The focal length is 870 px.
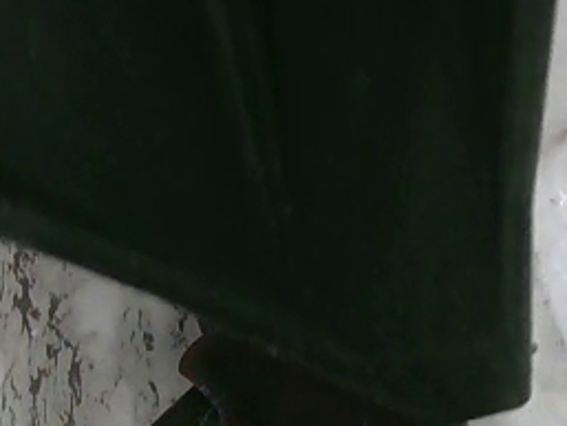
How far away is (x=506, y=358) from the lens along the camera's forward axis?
8.9cm

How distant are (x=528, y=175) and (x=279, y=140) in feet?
0.076

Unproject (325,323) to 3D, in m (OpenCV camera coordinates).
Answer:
(0.004, 0.011, 0.083)

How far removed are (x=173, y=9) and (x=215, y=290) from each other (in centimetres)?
2.5

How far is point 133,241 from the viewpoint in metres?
0.075

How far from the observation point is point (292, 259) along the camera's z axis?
7.9 centimetres

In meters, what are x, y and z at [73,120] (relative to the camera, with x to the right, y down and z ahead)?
(-0.016, -0.007, 0.069)

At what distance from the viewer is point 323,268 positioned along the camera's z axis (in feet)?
0.263

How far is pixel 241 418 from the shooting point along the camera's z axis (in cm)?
11.8

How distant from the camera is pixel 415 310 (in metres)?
0.084

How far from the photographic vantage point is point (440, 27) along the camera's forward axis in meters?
0.070

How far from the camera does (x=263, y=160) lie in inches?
2.90

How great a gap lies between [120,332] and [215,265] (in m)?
0.083

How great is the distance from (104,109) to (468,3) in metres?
0.030

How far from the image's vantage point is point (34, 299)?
15.8 centimetres

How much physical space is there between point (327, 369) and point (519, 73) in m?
0.035

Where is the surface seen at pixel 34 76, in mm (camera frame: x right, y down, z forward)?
(-18, -10, 67)
